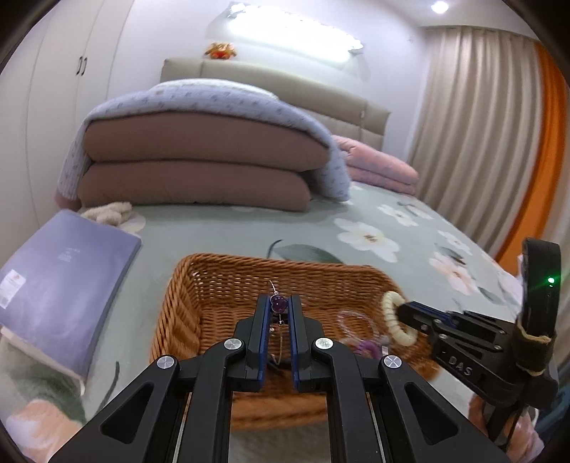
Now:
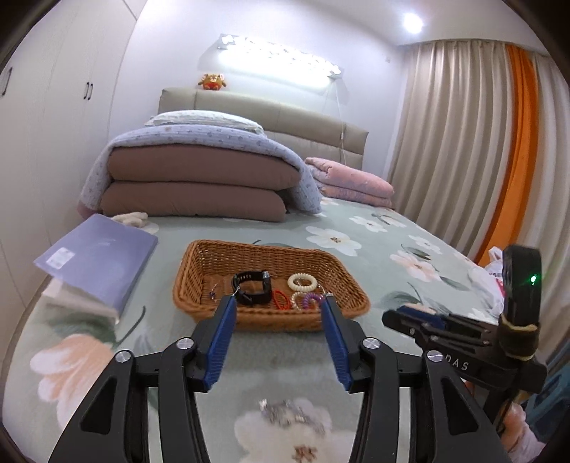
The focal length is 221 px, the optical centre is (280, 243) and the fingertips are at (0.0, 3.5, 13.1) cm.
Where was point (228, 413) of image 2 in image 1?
out of view
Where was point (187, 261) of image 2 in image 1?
[175, 291]
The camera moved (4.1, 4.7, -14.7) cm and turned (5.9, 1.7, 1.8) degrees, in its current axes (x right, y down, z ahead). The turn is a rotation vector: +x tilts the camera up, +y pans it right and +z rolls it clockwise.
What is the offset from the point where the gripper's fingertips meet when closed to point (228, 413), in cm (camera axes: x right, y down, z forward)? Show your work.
Match in image 1: out of view, so can't triangulate
Depth by eye ~ 18.2 cm
Right of the camera ~ -5.7 cm
Down from the camera ~ 18.4 cm
Offset = (right, down, depth) - fingertips = (-5.7, 18.4, 18.2) - (0.0, 3.5, 13.1) = (-5.7, 14.9, 5.1) cm
If I closed now, would that point be between the fingertips? no
